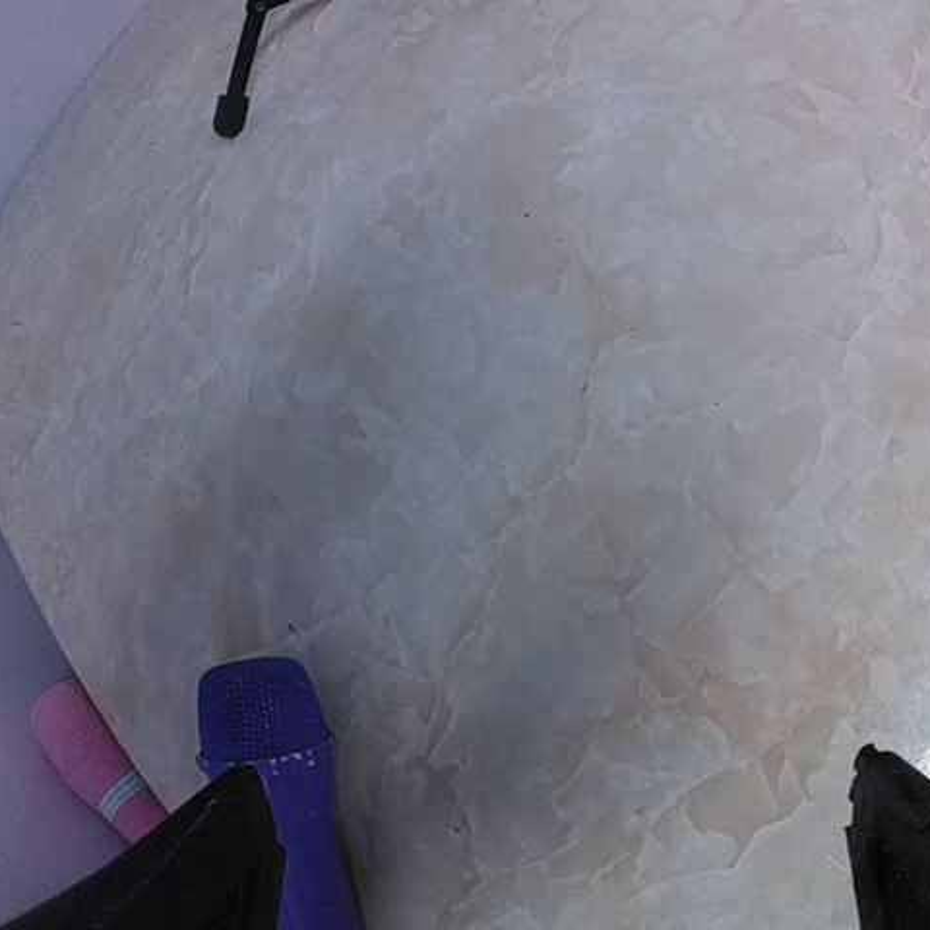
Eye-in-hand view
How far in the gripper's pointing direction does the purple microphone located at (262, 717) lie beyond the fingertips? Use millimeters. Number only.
79

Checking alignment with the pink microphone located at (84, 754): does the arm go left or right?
left

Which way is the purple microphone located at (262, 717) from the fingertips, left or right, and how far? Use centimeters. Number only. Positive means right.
-9.5

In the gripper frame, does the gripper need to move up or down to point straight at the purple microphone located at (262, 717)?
down

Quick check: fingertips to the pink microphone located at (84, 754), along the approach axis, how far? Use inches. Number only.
4.1

